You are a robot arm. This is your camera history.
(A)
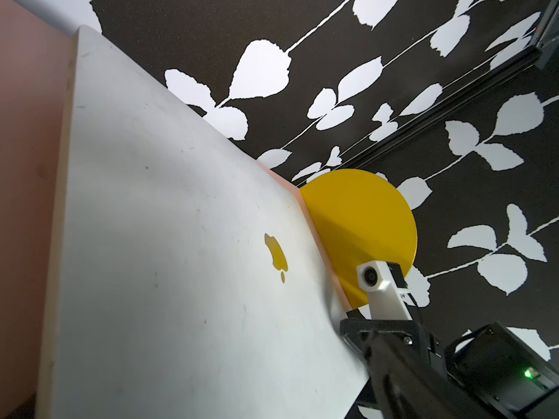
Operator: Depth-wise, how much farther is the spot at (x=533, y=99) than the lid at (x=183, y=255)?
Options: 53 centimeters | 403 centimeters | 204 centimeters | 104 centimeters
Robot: 53 centimeters
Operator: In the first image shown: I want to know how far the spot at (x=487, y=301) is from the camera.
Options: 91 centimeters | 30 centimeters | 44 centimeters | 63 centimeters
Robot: 63 centimeters
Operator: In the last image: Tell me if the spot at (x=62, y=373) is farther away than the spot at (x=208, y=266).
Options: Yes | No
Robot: No
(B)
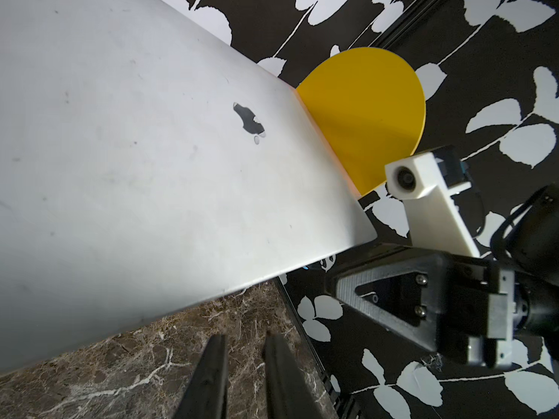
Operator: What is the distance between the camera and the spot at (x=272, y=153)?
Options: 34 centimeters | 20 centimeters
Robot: 20 centimeters
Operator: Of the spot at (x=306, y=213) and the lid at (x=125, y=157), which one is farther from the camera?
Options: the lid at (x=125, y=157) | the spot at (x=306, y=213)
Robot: the spot at (x=306, y=213)
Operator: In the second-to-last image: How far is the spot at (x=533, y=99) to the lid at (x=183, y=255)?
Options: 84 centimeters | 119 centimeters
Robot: 84 centimeters
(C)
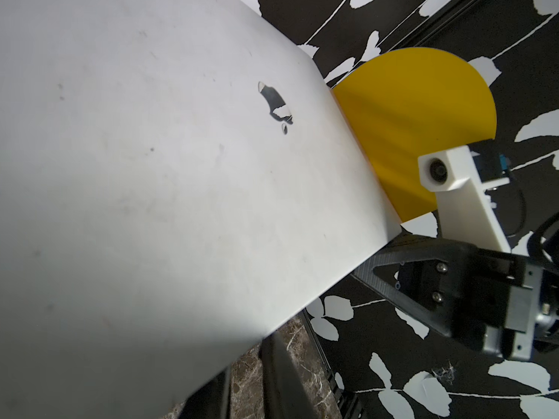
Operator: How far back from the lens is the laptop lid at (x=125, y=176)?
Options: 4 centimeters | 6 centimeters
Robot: 6 centimeters
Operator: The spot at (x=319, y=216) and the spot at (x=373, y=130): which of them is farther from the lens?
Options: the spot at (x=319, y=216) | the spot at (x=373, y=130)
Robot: the spot at (x=373, y=130)
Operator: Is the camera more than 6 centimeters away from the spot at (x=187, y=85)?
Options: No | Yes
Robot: Yes
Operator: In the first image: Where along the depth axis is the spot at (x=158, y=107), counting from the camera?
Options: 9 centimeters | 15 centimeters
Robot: 15 centimeters
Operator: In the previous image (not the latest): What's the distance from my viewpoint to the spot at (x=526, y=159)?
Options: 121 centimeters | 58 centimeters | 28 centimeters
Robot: 58 centimeters
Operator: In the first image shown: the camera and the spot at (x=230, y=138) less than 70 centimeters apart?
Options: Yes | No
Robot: Yes
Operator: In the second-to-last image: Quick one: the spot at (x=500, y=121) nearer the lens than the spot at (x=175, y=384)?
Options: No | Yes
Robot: No
